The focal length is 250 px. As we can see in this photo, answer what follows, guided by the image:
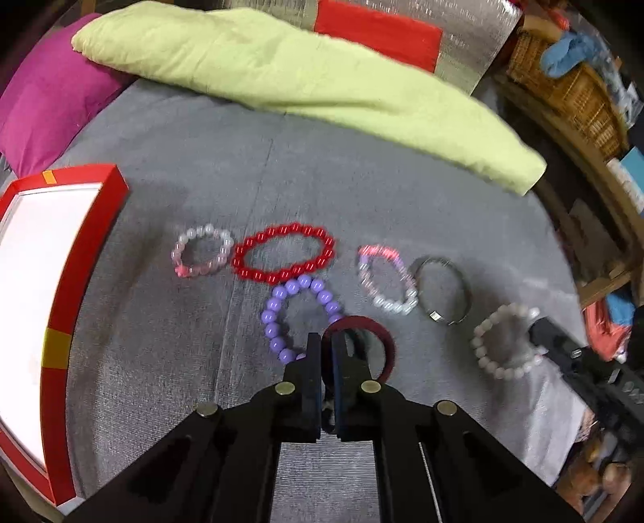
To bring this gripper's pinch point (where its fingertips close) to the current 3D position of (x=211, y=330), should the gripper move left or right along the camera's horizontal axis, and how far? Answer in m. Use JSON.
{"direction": "left", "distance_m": 0.067}

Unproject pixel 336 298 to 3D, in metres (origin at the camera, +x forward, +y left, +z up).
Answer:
(0.166, -0.010, -0.015)

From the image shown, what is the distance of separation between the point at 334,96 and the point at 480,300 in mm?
297

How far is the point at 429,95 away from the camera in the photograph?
0.995 ft

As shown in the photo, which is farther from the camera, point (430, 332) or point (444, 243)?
point (444, 243)

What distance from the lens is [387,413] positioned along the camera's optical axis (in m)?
0.064

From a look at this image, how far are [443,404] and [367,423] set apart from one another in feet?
0.085

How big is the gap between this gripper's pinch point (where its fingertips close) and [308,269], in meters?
0.054

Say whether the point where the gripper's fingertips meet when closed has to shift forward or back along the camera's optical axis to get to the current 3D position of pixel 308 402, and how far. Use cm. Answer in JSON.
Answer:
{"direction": "back", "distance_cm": 5.8}

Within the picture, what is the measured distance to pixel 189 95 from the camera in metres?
0.246

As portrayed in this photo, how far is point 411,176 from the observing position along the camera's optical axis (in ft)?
0.869

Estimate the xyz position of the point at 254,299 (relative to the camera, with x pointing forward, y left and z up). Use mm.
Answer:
(154, 43, -15)

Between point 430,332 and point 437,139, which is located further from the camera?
point 437,139

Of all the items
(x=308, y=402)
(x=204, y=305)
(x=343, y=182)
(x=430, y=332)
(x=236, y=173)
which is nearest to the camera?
(x=308, y=402)

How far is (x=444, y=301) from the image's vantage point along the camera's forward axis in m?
0.186

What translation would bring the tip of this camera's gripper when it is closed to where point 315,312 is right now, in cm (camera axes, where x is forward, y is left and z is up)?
(2.8, 0.4, 1.1)

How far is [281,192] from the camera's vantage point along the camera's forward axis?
200 millimetres

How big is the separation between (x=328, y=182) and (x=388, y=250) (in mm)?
87

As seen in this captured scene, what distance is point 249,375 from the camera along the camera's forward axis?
0.427 ft

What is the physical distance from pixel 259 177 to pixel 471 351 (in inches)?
9.35

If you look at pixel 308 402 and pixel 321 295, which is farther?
pixel 321 295

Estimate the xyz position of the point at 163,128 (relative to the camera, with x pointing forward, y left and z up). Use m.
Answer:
(0.210, 0.187, 0.176)

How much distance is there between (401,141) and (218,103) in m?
0.261

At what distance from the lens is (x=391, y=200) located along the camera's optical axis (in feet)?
0.754

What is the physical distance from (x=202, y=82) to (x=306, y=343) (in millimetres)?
335

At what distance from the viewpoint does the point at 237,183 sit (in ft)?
0.641

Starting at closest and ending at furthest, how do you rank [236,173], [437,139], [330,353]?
[330,353], [236,173], [437,139]
